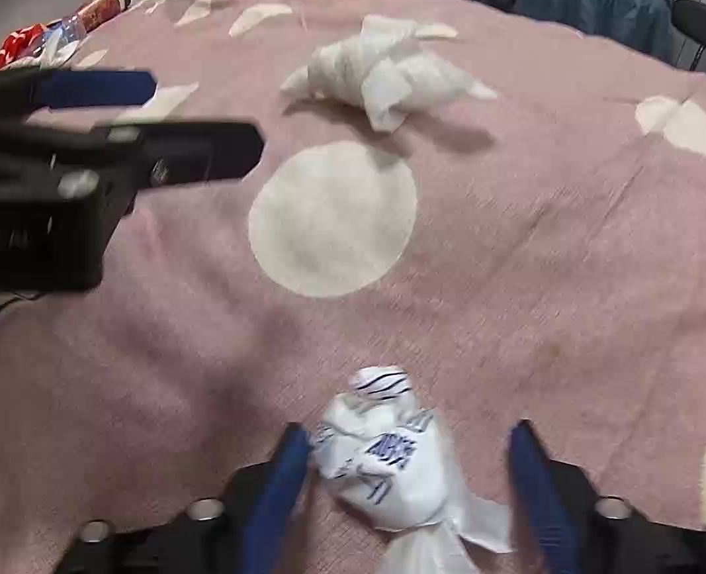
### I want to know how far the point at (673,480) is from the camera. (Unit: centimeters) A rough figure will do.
The depth is 8 cm.

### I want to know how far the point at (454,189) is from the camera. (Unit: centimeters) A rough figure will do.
The depth is 15 cm.

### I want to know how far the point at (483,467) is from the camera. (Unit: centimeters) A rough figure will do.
The depth is 11 cm.

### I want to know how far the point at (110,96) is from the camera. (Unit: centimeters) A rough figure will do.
The depth is 15 cm.

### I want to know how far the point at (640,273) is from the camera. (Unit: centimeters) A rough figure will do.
The depth is 11 cm.

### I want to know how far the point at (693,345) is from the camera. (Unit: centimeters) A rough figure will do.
The depth is 9 cm.

